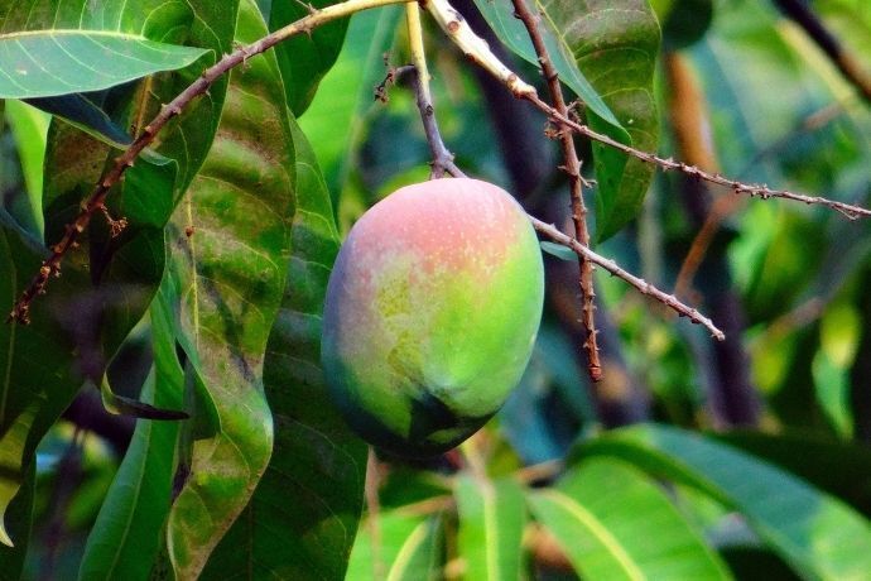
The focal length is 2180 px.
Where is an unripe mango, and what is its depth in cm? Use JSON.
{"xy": [431, 315], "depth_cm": 75.6}
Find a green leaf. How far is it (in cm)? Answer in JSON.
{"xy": [302, 419], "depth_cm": 90.2}
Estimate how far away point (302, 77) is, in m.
0.946
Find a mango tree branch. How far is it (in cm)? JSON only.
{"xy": [563, 236], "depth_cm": 79.7}
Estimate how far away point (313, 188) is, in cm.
90.8
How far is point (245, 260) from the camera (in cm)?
86.4
